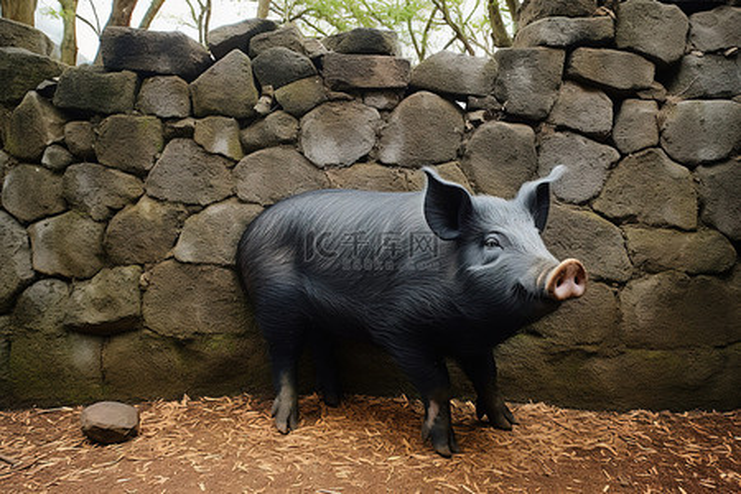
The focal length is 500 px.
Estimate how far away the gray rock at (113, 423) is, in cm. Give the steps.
Edge pixels: (80, 423), (140, 423)
Actual span ~ 30.7 cm
Apparent span = 140 - 80 = 60 px
Depth = focal length * actual span / apparent span = 500 * 30.7 / 60 = 255.8 cm
